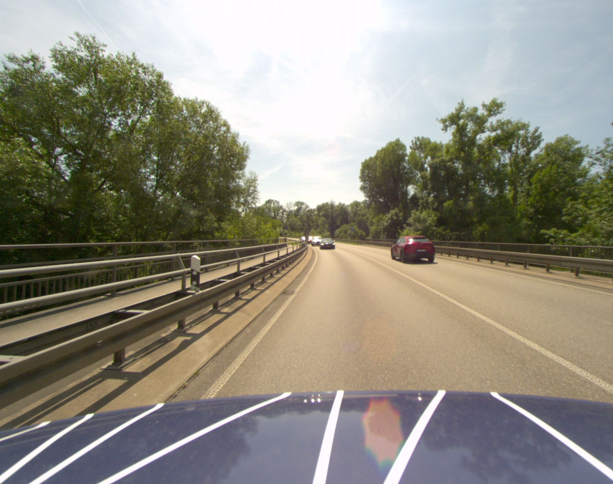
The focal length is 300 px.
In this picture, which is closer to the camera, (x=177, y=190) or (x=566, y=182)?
(x=177, y=190)

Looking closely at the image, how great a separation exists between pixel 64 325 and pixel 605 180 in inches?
1319

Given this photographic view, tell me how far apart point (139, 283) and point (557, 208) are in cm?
6800

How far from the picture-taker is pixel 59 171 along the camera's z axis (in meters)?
16.0

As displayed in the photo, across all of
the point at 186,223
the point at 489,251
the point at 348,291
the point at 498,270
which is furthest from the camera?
the point at 186,223

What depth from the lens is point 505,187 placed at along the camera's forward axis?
49.9 m

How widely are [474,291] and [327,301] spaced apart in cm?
438

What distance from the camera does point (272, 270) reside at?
9907mm

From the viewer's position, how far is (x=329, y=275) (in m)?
13.1

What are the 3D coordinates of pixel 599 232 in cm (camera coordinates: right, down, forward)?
(2012, -61, 1824)

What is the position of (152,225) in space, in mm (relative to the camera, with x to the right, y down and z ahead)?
(-8770, -959, 18626)

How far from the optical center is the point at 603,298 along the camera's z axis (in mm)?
6595

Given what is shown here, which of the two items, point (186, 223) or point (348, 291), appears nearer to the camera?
point (348, 291)

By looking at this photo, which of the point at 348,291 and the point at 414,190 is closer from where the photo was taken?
the point at 348,291

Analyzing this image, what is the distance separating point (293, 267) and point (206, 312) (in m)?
11.1

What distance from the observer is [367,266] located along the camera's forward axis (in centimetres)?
1654

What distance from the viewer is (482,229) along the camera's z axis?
60884 mm

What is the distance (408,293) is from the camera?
8.62 m

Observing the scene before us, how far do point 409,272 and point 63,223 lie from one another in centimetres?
2147

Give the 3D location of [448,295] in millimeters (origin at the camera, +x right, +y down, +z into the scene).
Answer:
(3983, 1503, 7917)

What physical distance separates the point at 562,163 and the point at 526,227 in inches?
825

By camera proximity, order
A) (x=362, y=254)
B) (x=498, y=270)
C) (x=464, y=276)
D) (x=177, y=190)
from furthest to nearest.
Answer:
(x=362, y=254), (x=177, y=190), (x=498, y=270), (x=464, y=276)

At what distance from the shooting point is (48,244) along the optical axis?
76.1ft
